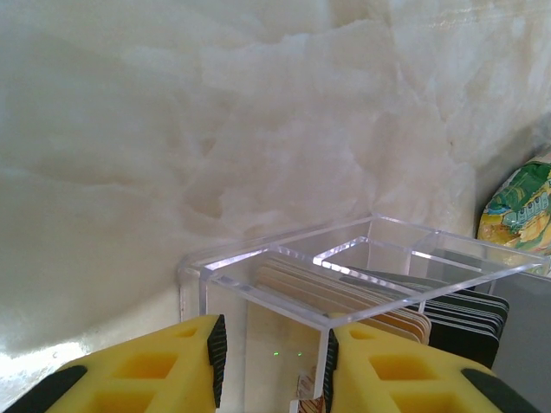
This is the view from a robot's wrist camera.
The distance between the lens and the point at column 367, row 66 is 13.0 cm.
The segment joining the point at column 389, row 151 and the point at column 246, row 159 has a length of 7.6 cm.
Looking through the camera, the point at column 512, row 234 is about 22.7 cm away.
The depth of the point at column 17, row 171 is 7.3 cm.
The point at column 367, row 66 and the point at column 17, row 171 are 11.7 cm apart.
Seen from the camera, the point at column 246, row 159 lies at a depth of 10.9 cm.
